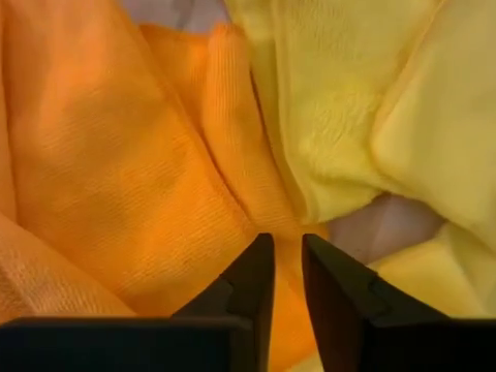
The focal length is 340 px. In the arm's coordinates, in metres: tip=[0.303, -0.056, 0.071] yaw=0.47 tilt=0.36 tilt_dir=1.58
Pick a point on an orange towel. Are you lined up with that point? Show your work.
Orange towel: at (104, 191)
Going straight down, the gripper lands at: (260, 225)
Offset right in the image ≈ -0.075 m
Offset up in the image ≈ 0.017 m
Image right, in the arm's axes = (cos(yaw), sin(yaw)) = (cos(0.47), sin(0.47)) = (0.892, 0.453)
Image up, in the arm's axes = (-sin(yaw), cos(yaw)) = (-0.453, 0.892)
Move = offset right * image right + offset up * image up = -0.075 * (0.892, 0.453) + 0.017 * (-0.453, 0.892) = (-0.075, -0.019) m
Goal = tip + move = (0.303, -0.056) + (-0.075, -0.019) = (0.228, -0.075) m
Length of the move = sqrt((-0.075)^2 + (-0.019)^2) = 0.077 m
Lined up (within 0.02 m)? 0.077 >= 0.02, so no
